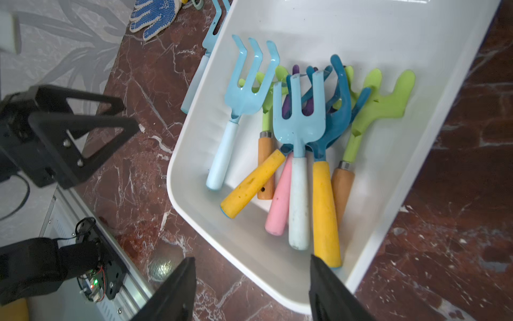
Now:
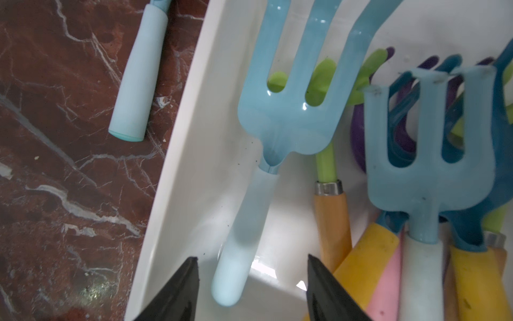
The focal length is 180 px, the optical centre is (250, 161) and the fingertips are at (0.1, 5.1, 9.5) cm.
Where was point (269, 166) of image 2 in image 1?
[232, 119]
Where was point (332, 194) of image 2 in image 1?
[264, 137]
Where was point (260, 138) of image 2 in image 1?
[231, 108]
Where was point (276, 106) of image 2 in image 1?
[239, 94]
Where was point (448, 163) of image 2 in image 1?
[305, 116]
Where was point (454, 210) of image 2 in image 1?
[312, 142]
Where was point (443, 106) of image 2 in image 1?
[299, 88]
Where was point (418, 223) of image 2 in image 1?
[294, 148]
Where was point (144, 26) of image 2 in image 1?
[200, 64]
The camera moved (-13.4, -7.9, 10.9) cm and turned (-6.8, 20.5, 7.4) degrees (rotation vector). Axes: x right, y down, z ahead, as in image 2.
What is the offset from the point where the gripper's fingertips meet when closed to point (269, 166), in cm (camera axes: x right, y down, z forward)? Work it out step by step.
In image 1: (232, 119)
Lens distortion: small
Without the rotation = (232, 119) rotated by (6.8, -20.5, -7.4) degrees = (151, 97)
Disparity in x = 151 - 269 = -118 px
Pixels from centre = 151 - 250 = -99 px
Depth = (focal length · move right - pixels from centre · move ahead) / disparity = (180 · (-13.4) - (-99) · 10.9) / (-118) = (-2412 - (-1079.1)) / (-118) = -1332.9 / (-118) = 11.3 cm
Right of the camera = (x - centre x) · depth / focal length = (269 - 250) · 11.3 / 180 = 1.2 cm
Down from the camera = (y - centre y) · depth / focal length = (166 - 161) · 11.3 / 180 = 0.3 cm
From the fingertips = (right, down, depth) - fingertips = (1.2, 0.3, 11.3) - (0.1, 5.1, 9.5) = (1.1, -4.8, 1.8) cm
Is that point where the fingertips would close? no
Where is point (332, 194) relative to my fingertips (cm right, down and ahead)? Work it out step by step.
In image 1: (264, 137)
Lens distortion: small
Without the rotation = (264, 137) rotated by (6.8, -20.5, -7.4) degrees = (193, 116)
Disparity in x = 193 - 332 = -139 px
Pixels from centre = 193 - 250 = -57 px
Depth = (focal length · move right - pixels from centre · move ahead) / disparity = (180 · (-13.4) - (-57) · 10.9) / (-139) = (-2412 - (-621.3)) / (-139) = -1790.7 / (-139) = 12.9 cm
Right of the camera ≈ 5.9 cm
Down from the camera ≈ 2.2 cm
From the fingertips = (right, down, depth) - fingertips = (5.9, 2.2, 12.9) - (0.1, 5.1, 9.5) = (5.8, -2.9, 3.4) cm
Is that point where the fingertips would close? no
